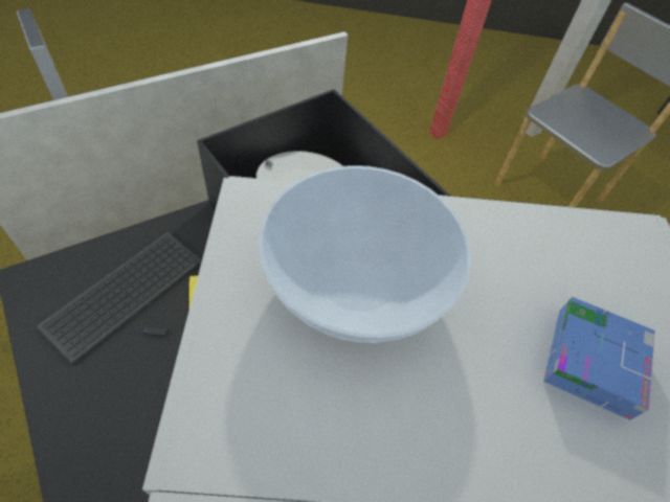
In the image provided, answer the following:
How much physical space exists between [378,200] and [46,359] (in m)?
0.895

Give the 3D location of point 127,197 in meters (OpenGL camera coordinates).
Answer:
(-0.665, 0.172, -1.560)

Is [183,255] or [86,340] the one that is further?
[183,255]

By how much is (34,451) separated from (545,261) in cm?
97.1

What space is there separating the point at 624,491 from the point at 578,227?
0.271 m

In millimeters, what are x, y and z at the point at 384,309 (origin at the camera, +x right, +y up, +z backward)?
(46, -54, -455)

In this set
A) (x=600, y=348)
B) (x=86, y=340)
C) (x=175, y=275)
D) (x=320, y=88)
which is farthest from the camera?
(x=320, y=88)

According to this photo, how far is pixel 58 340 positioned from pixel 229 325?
0.795 meters

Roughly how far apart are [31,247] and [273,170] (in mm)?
842

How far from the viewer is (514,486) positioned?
1.235 ft

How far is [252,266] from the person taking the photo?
0.478m

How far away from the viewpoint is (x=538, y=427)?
0.405m

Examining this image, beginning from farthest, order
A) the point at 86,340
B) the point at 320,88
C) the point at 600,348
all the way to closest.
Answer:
1. the point at 320,88
2. the point at 86,340
3. the point at 600,348

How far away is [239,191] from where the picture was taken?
0.534m

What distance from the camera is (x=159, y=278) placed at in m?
1.153

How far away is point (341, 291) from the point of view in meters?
0.464

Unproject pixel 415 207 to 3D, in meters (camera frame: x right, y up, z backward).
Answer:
(0.080, 0.043, -0.486)

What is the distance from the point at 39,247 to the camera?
1.533 meters

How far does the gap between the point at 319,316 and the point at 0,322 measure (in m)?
1.960

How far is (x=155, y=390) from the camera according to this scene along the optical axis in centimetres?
101.4

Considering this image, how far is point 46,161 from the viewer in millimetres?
1330

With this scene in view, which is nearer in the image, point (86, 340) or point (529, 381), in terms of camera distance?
point (529, 381)
